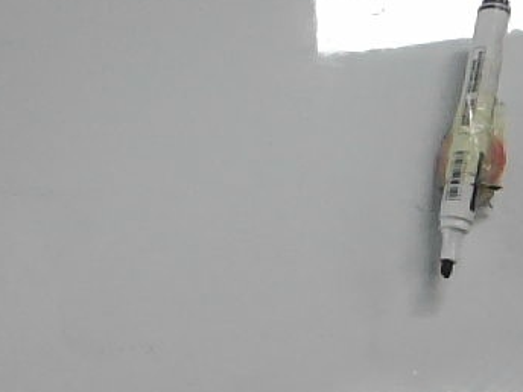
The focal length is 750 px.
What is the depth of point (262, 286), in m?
0.342
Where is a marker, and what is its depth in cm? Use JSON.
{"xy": [472, 152], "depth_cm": 33.1}
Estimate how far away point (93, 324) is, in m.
0.340
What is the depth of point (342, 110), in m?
0.366
